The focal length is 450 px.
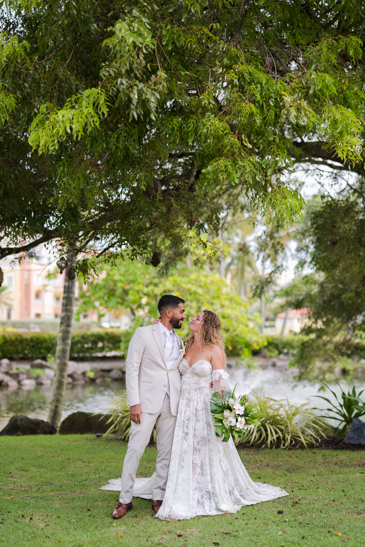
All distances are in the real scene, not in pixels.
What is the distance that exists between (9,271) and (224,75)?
4.88m

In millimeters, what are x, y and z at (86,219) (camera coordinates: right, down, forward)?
(-1158, -653, 5430)

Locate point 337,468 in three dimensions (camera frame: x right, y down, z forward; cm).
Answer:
(200, 251, 577)

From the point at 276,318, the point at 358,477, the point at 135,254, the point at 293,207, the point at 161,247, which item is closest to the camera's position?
the point at 293,207

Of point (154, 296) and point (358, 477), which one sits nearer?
point (358, 477)

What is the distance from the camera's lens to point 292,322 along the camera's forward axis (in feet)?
197

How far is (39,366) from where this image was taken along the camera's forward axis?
2136 centimetres

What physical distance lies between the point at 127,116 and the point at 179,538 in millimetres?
3505

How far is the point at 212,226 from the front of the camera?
819cm

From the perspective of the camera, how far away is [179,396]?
4449 mm

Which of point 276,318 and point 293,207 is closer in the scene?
point 293,207

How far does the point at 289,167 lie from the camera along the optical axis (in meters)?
4.04

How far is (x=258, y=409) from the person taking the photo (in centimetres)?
773

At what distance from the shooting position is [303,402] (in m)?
14.3

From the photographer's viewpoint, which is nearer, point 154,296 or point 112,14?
point 112,14

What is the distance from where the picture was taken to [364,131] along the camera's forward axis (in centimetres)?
486

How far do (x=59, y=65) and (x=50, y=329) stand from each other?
25816 mm

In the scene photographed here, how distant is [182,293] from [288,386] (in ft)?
25.0

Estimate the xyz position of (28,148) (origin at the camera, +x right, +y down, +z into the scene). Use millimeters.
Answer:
(-1743, -1412, 5066)

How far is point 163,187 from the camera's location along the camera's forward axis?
6559 mm

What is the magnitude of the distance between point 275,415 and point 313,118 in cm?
561

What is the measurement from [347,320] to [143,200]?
9117 mm

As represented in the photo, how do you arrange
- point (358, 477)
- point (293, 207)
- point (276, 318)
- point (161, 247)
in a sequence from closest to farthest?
point (293, 207)
point (358, 477)
point (161, 247)
point (276, 318)
